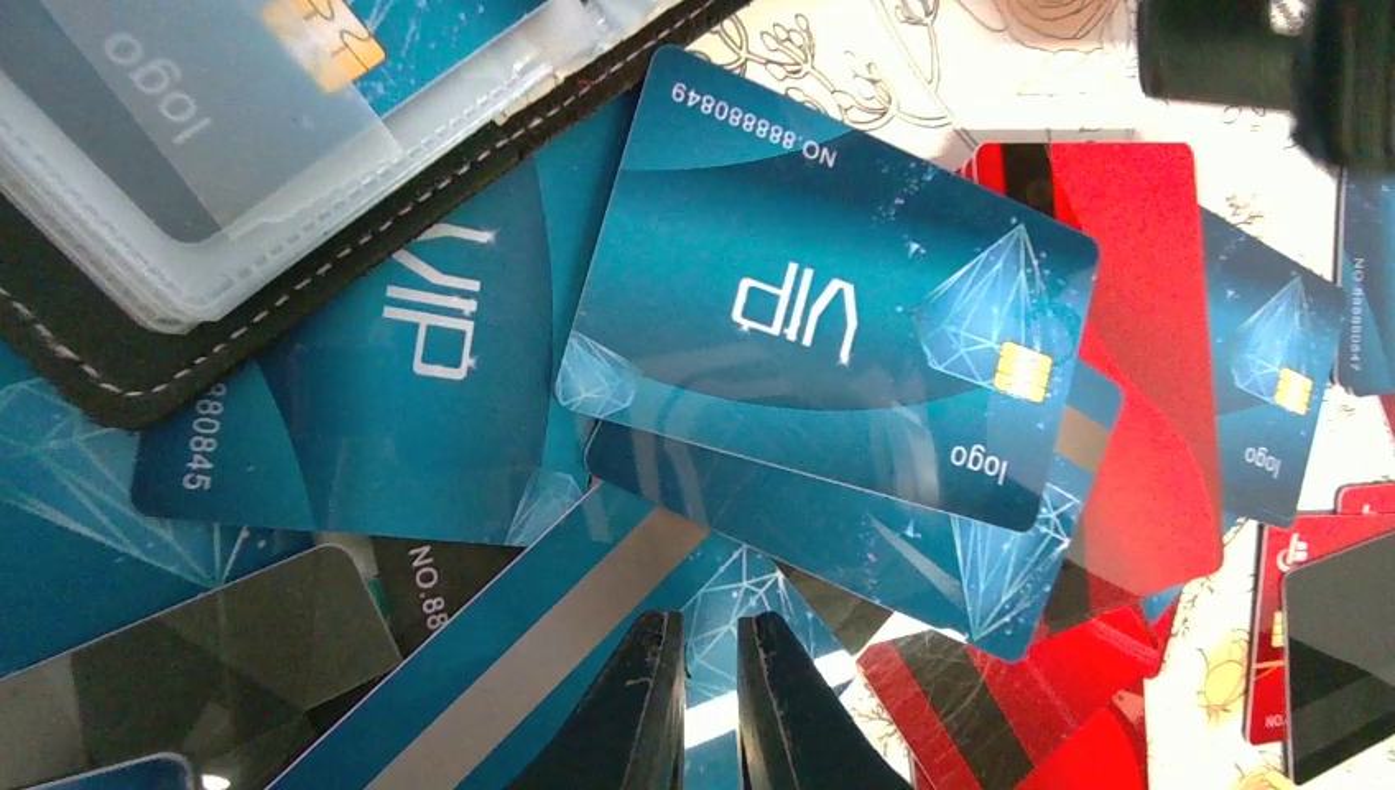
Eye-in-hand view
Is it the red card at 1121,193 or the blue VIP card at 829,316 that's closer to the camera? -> Depth-wise, of the red card at 1121,193 and the blue VIP card at 829,316, the nearer is the blue VIP card.
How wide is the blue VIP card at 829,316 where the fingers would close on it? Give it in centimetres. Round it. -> The blue VIP card at 829,316 is approximately 5 centimetres in width.
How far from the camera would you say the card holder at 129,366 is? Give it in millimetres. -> The distance from the camera to the card holder at 129,366 is 79 millimetres.
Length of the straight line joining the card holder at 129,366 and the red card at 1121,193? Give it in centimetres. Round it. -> distance from the card holder at 129,366 to the red card at 1121,193 is roughly 15 centimetres
